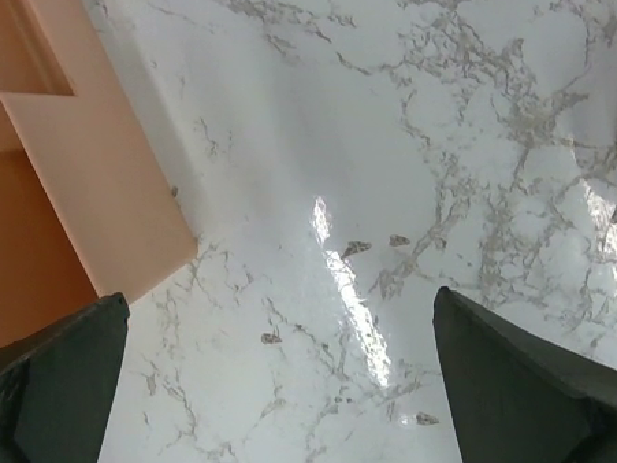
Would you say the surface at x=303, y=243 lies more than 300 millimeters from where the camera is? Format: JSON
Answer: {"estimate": false}
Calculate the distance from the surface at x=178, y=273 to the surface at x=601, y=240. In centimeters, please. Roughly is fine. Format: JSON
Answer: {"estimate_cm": 19}
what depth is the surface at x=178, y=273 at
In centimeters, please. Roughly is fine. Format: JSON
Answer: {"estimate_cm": 27}
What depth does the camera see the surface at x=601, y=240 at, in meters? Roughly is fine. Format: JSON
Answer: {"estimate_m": 0.23}
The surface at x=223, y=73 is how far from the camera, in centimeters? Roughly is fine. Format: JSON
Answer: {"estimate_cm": 24}
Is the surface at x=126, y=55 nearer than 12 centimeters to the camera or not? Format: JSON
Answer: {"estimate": false}
